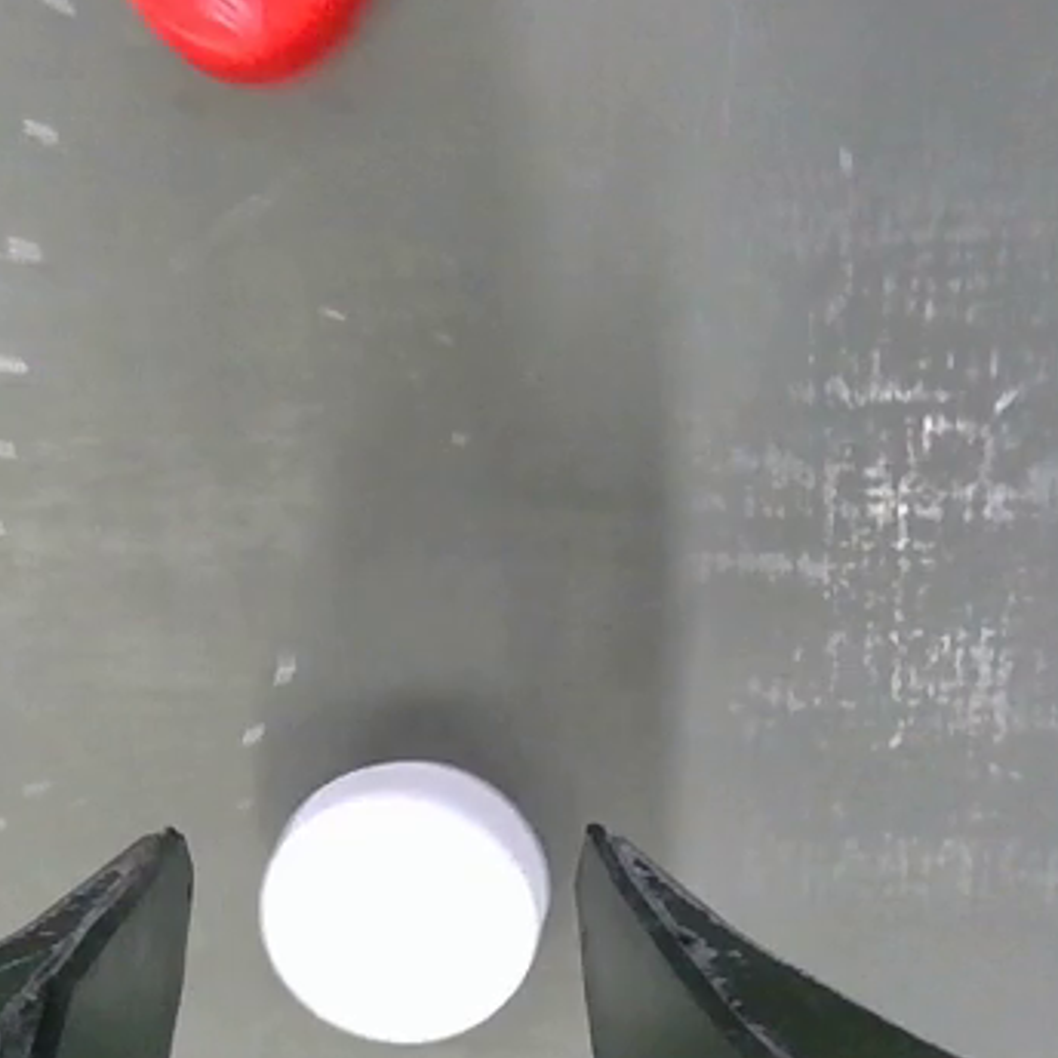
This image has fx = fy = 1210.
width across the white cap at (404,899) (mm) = 38
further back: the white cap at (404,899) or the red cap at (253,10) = white cap
